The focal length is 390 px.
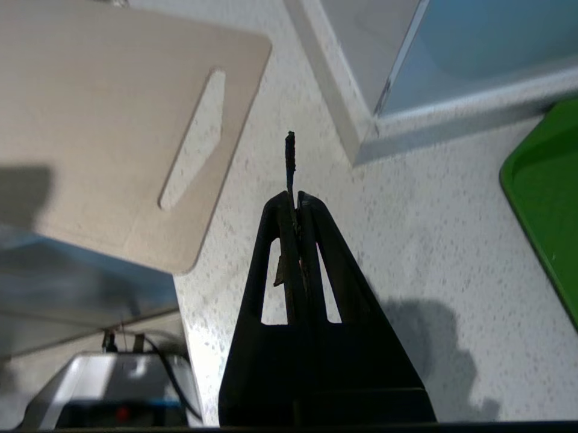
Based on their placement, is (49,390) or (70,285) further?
(49,390)

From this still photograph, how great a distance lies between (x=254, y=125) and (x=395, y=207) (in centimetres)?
13.8

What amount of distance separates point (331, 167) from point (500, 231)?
143 mm

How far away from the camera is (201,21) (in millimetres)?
380

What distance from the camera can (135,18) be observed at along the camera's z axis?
38.0 centimetres

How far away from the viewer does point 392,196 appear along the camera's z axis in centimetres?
32.6

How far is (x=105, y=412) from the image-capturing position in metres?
0.811

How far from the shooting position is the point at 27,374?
1.051 meters

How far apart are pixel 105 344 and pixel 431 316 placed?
2.790ft

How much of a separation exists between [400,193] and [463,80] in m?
0.094

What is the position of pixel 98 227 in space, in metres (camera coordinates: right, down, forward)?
(-0.155, 0.009, 0.305)

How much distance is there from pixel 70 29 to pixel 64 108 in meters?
0.096

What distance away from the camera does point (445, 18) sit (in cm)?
21.9

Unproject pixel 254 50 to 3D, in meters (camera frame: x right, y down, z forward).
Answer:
(-0.033, -0.158, 0.369)

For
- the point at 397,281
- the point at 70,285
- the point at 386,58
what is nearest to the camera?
the point at 386,58

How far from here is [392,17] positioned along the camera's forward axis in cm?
23.2

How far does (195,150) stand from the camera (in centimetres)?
33.1

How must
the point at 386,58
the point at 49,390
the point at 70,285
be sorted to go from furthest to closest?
the point at 49,390, the point at 70,285, the point at 386,58

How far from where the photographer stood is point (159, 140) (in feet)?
1.093

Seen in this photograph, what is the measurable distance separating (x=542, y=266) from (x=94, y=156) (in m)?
0.377

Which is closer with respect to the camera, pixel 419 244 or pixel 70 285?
pixel 419 244

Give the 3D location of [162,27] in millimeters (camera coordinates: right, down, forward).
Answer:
(-126, -187, 376)

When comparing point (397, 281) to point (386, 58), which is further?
point (397, 281)
